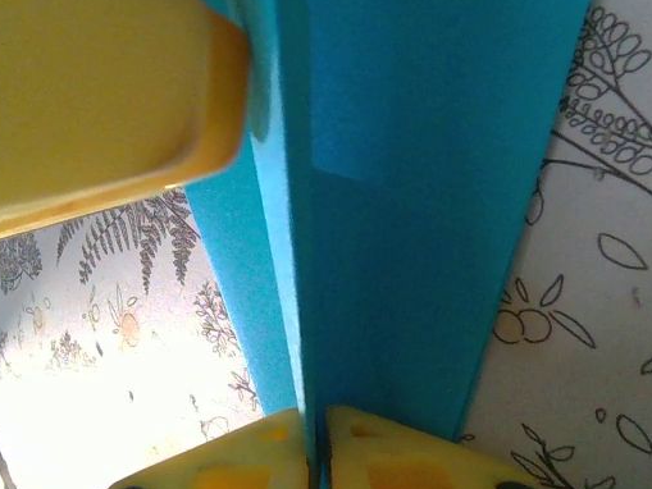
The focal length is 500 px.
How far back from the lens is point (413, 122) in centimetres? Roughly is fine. 8
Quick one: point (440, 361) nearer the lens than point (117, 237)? yes
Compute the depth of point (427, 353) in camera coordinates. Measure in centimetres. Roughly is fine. 8
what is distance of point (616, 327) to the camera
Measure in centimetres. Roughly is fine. 7
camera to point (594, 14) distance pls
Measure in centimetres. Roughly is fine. 7
